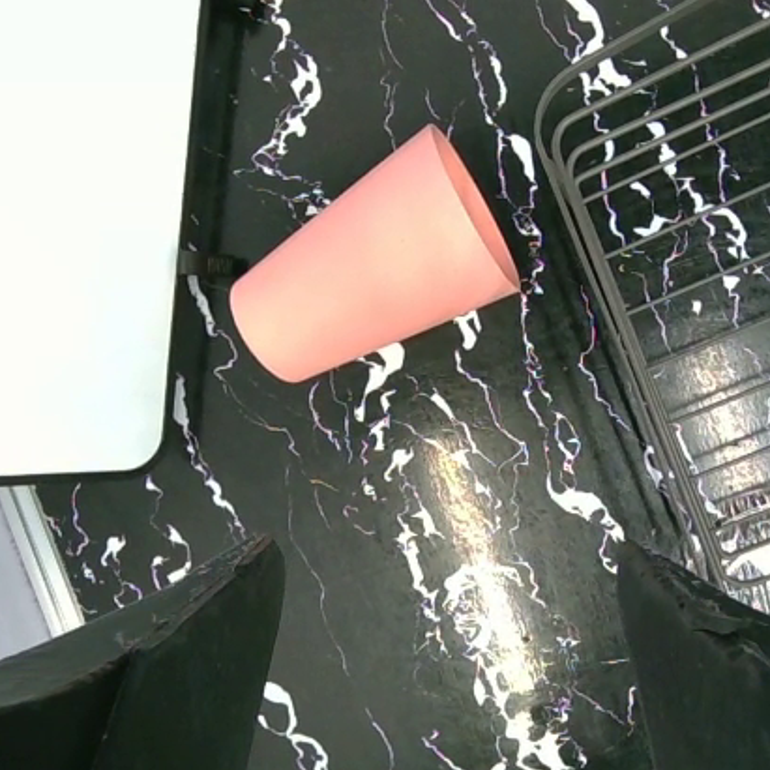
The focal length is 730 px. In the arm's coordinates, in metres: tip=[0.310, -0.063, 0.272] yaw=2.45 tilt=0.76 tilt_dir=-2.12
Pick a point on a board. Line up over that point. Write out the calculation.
Board: pixel (10, 222)
Going straight down, the gripper lands at: (518, 435)
Gap right in the picture ≈ -0.231 m
Gap up in the picture ≈ 0.100 m
Picture right, in the arm's axes = (cos(yaw), sin(yaw)) = (cos(2.45), sin(2.45)) = (-0.770, 0.638)
Picture up, in the arm's axes = (-sin(yaw), cos(yaw)) = (-0.638, -0.770)
Move = gap right × picture right + gap up × picture up = -0.231 × (-0.770, 0.638) + 0.100 × (-0.638, -0.770) = (0.114, -0.224) m
Target = tip + move = (0.310, -0.063) + (0.114, -0.224) = (0.424, -0.287) m
Length of the move = √(0.114² + (-0.224)²) = 0.251 m
Lined up before the move (within 0.02 m)? 0.251 ≥ 0.02, so no
